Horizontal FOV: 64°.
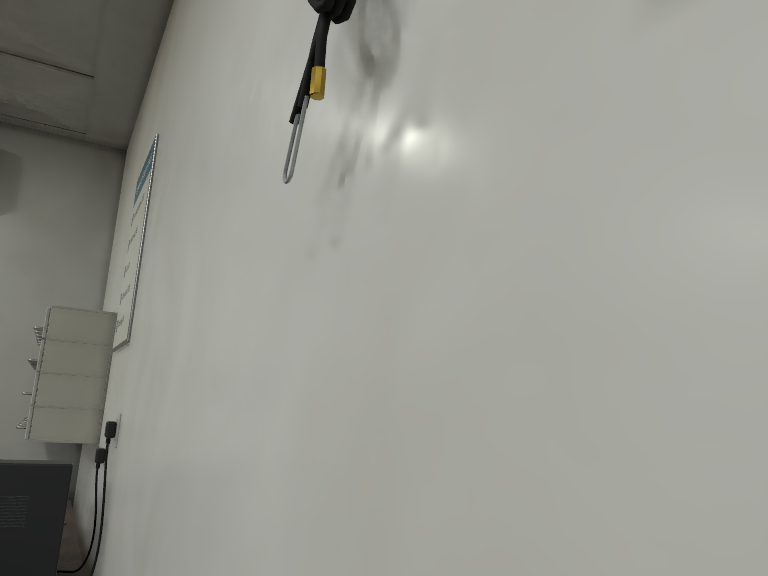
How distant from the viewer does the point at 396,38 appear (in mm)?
392

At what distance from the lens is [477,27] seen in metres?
0.307

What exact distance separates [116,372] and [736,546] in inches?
73.93

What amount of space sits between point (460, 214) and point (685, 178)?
0.121 meters

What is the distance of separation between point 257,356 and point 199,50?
2.899 feet

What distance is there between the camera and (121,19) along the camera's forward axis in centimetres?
203.5

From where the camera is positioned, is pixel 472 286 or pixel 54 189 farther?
pixel 54 189

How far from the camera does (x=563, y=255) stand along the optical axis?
9.04 inches

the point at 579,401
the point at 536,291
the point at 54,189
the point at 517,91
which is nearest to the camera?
the point at 579,401

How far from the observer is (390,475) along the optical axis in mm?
319

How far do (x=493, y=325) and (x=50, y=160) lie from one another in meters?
3.197

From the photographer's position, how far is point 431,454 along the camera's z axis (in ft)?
0.945

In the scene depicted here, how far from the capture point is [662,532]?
0.582 feet

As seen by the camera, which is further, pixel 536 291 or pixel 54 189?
pixel 54 189

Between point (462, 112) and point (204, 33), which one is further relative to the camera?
point (204, 33)

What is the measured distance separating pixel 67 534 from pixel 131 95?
169.0cm

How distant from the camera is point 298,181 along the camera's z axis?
52.9cm

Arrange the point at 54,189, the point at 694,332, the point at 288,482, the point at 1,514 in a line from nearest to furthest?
the point at 694,332 < the point at 288,482 < the point at 1,514 < the point at 54,189

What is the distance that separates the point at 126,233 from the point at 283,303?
6.492 ft

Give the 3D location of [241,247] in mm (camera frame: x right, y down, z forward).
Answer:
(-156, -44, 675)

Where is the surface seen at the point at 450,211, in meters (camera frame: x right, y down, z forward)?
(0.033, -0.038, 0.304)

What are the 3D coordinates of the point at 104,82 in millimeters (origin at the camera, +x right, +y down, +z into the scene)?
(-1111, -817, 2449)

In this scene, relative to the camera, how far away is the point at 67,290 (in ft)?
9.470
